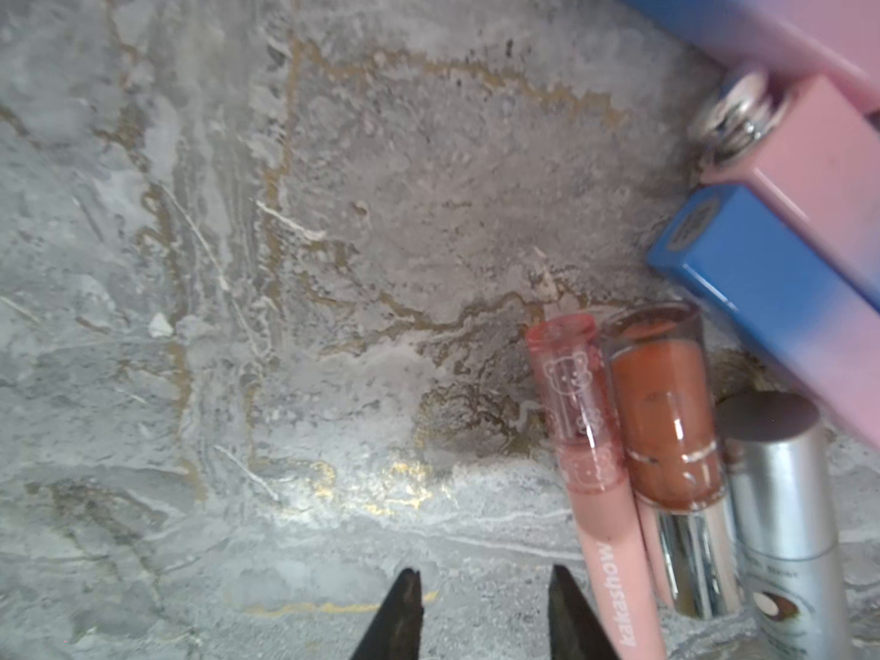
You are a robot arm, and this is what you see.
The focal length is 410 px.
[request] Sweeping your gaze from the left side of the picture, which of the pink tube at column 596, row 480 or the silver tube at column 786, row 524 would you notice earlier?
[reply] the pink tube
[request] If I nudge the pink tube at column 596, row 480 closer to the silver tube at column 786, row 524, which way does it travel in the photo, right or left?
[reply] right
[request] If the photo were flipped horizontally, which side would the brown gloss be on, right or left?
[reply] left
